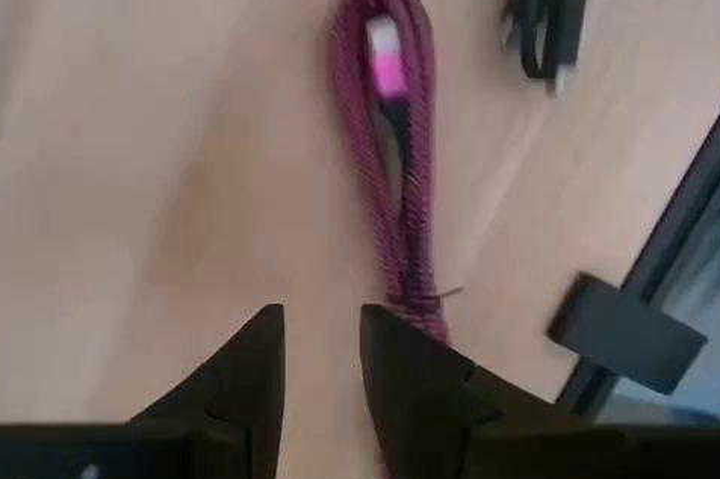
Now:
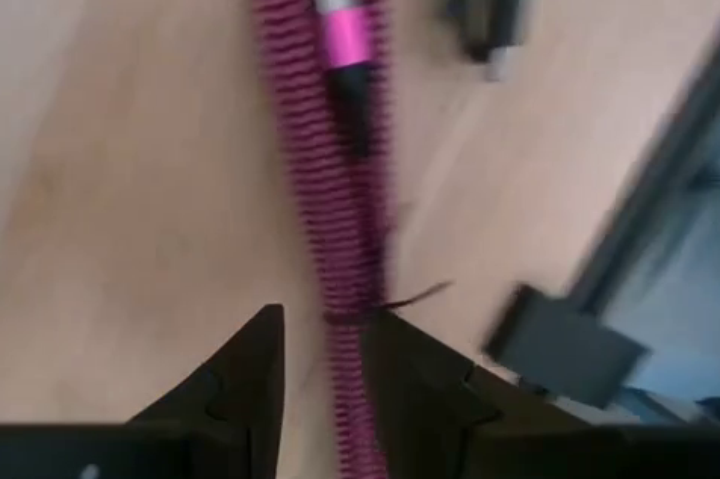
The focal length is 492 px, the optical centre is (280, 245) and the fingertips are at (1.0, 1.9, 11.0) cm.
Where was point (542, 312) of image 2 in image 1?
[598, 299]
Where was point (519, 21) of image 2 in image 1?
[574, 46]
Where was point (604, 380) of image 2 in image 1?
[665, 364]
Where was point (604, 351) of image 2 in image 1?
[663, 336]
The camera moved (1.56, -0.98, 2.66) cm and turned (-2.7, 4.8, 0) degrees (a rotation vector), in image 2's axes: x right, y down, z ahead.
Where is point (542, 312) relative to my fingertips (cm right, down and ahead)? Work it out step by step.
In image 1: (598, 299)
Lens distortion: small
Without the rotation = (598, 299) rotated by (2.7, -4.8, 0) degrees = (541, 274)
Shift in y = 274 - 312 = -38 px
Pixels from centre = 274 - 245 = 29 px
Depth = (focal length · move down - pixels from centre · move ahead) / shift = (492 · (-0.98) - 29 · 2.66) / (-38) = (-482.16 - 77.14) / (-38) = -559.3 / (-38) = 14.7 cm
Right of the camera = (x - centre x) · depth / focal length = (542 - 280) · 14.7 / 492 = 7.8 cm
Down from the camera = (y - centre y) · depth / focal length = (312 - 245) · 14.7 / 492 = 2.0 cm
From the fingertips = (right, down, depth) - fingertips = (7.8, 2.0, 14.7) - (1.0, 1.9, 11.0) = (6.8, 0.1, 3.7) cm
Is that point where the fingertips would close? no
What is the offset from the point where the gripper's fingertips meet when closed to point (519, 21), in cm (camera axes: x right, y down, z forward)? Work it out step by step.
In image 1: (574, 46)
Lens distortion: small
Without the rotation = (574, 46) rotated by (2.7, -4.8, 0) degrees = (526, 28)
Shift in x = 526 - 519 = 7 px, too small to triangulate
Depth by eye ≈ 11.4 cm
Right of the camera = (x - centre x) · depth / focal length = (519 - 280) · 11.4 / 492 = 5.5 cm
Down from the camera = (y - centre y) · depth / focal length = (21 - 245) · 11.4 / 492 = -5.2 cm
From the fingertips = (right, down, depth) - fingertips = (5.5, -5.2, 11.4) - (1.0, 1.9, 11.0) = (4.5, -7.1, 0.4) cm
Is that point where the fingertips would close? no
